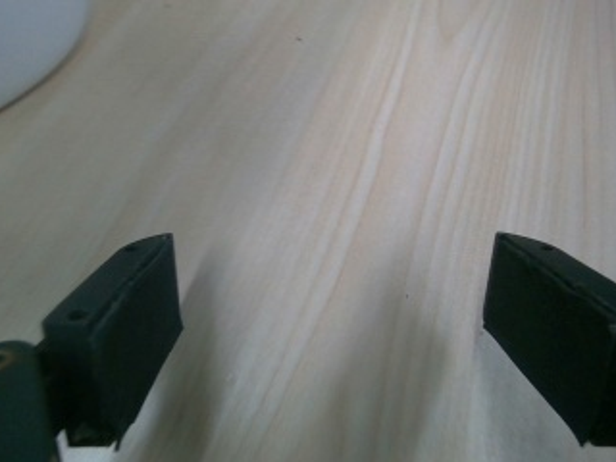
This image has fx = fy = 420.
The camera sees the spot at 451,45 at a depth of 6.6 inches.
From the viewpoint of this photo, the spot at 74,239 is 4.6 inches away.
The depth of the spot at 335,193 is 5.2 inches.
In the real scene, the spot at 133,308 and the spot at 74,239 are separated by 2.2 inches, point to point.
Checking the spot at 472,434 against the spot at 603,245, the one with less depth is the spot at 472,434.
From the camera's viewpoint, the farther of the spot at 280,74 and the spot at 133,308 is the spot at 280,74.
